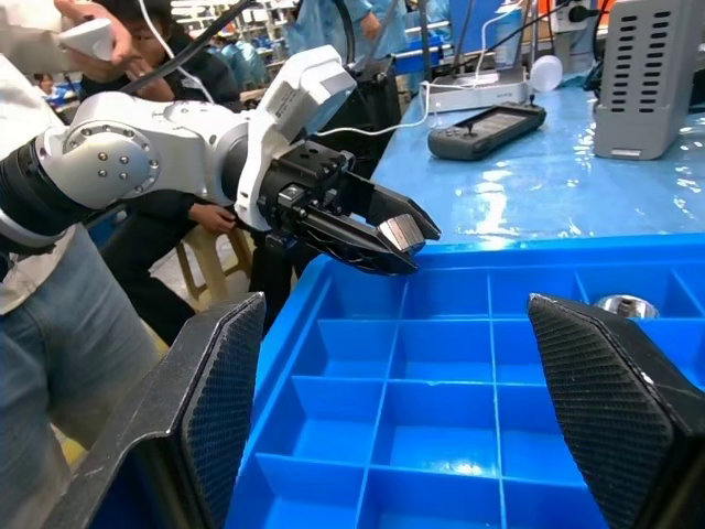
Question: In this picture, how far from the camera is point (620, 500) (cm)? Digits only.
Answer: 7.0

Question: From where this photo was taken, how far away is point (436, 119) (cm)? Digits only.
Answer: 84.2

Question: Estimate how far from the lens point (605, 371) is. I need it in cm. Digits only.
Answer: 7.4

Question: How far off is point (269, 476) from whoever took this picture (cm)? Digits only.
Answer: 20.1

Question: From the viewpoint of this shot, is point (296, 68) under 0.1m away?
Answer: No

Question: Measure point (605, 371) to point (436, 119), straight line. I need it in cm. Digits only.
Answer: 84.0

